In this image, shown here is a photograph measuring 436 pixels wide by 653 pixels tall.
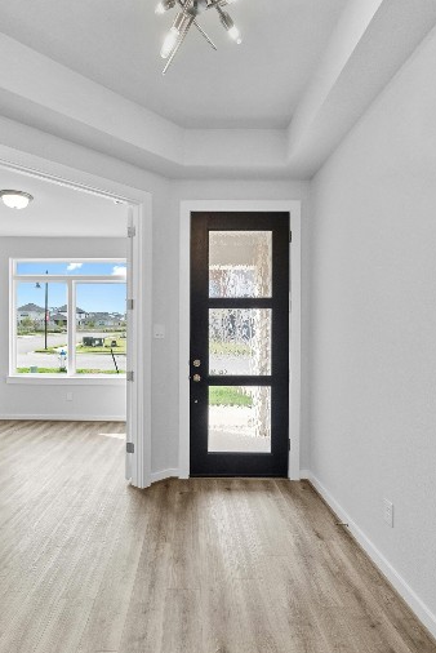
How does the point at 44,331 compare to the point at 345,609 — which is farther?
the point at 44,331

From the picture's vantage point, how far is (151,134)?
3.71 metres

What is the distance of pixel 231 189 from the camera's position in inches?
171

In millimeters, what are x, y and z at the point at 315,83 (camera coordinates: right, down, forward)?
(600, -1518, 3185)

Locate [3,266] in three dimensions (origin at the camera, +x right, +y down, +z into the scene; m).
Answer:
(-3.26, -0.91, 7.31)

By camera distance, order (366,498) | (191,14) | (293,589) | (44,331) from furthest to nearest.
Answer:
(44,331), (366,498), (293,589), (191,14)

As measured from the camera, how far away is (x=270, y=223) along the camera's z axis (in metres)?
4.34

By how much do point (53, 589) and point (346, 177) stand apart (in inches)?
119

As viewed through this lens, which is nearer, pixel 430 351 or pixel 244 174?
pixel 430 351

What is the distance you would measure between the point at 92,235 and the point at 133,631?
19.9 ft

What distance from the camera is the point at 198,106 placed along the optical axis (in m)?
3.67

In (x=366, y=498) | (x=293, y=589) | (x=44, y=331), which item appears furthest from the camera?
(x=44, y=331)

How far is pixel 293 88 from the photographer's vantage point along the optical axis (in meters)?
3.42

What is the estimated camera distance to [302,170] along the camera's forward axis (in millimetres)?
4165

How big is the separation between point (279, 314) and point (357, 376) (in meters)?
1.32

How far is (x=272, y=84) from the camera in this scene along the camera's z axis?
3374mm

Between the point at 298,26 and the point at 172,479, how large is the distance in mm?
3376

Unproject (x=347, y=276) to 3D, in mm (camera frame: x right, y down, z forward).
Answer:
(851, -326, 3350)

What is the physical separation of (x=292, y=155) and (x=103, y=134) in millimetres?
1446

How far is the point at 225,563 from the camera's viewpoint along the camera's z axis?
2.71 meters

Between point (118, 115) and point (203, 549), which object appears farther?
point (118, 115)

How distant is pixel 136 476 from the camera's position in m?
4.00

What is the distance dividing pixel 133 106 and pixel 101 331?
4459 mm
